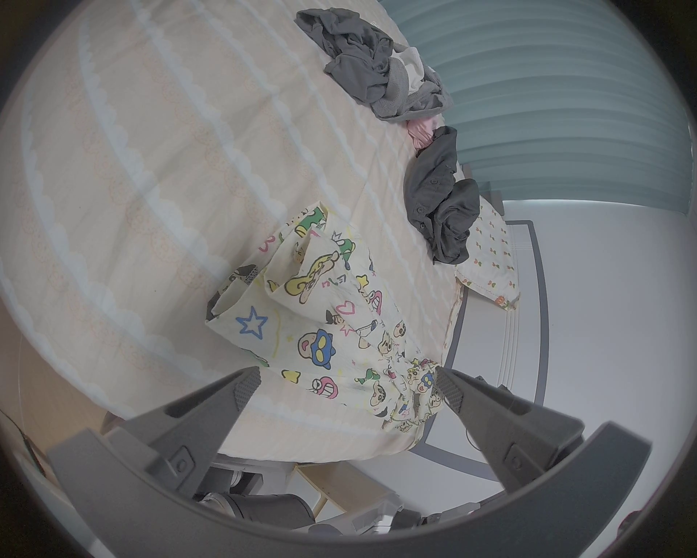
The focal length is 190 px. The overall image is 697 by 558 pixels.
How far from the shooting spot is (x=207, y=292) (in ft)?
0.425

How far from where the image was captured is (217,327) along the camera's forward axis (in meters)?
0.116

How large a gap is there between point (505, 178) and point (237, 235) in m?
1.820

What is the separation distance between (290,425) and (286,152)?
1.028 ft

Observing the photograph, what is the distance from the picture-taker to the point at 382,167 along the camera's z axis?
305 mm

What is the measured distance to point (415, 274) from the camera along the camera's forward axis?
0.419 meters

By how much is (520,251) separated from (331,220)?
126.7 cm

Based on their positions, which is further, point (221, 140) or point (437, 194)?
point (437, 194)

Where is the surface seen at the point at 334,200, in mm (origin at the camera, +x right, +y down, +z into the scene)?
(-17, -99, 227)

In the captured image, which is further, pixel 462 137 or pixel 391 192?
pixel 462 137

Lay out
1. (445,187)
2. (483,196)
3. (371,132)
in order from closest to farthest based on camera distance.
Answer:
1. (371,132)
2. (445,187)
3. (483,196)

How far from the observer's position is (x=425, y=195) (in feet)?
1.145

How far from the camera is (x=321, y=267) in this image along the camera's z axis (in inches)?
5.74

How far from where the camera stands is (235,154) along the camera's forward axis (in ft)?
0.439

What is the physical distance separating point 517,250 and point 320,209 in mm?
1279

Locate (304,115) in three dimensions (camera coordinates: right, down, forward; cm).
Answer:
(-5.2, -19.9, 18.2)

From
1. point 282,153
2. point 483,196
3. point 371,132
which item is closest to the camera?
point 282,153

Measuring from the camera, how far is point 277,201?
6.75 inches

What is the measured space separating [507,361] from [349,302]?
0.874m

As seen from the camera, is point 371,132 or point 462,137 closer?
point 371,132

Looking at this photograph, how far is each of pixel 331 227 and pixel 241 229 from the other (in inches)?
3.67

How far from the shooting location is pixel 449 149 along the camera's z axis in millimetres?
382

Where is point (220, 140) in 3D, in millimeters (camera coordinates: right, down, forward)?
(-111, -121, 122)
